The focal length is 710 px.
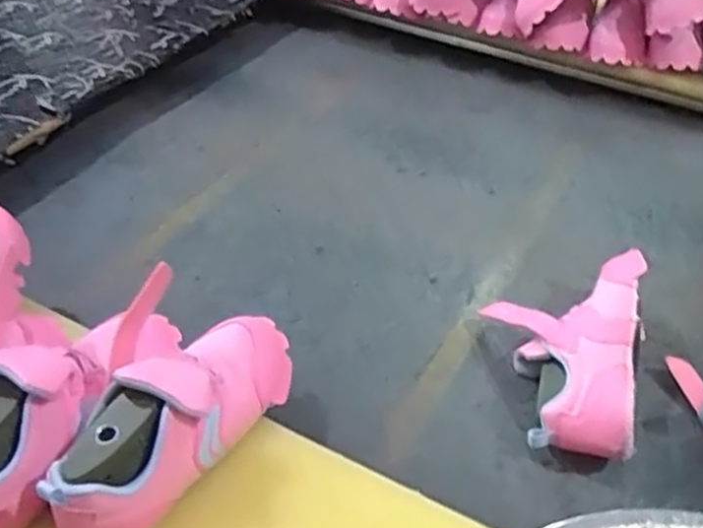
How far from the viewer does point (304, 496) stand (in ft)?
1.777

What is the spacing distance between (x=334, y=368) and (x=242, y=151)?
389 mm

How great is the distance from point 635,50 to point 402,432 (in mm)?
748

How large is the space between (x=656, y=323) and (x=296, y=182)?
449 millimetres

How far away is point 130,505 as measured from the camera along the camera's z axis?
45.3 centimetres

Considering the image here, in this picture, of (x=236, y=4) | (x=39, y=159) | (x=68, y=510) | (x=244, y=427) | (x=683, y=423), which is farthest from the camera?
(x=236, y=4)

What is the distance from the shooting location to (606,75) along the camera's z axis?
41.13 inches

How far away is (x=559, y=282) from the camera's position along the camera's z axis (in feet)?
2.511

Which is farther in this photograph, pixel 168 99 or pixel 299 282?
pixel 168 99

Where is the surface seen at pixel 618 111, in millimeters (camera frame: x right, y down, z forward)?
(388, -221, 1024)

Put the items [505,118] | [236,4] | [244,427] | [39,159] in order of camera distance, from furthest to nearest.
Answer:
[236,4]
[505,118]
[39,159]
[244,427]

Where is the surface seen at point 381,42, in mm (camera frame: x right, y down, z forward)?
(50, -363, 1169)

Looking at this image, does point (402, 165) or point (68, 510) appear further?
point (402, 165)

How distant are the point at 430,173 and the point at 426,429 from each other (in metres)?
0.393

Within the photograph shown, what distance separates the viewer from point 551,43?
1.051m

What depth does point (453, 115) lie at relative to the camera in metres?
1.010

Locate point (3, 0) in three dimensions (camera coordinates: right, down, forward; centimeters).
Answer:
(-54.1, -40.9, 112.3)

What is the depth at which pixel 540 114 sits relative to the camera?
101.2cm

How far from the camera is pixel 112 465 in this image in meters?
0.452

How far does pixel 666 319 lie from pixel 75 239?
25.31 inches

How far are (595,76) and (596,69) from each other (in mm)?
11

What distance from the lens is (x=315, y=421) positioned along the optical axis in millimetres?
636

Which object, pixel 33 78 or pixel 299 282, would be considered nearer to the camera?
pixel 299 282
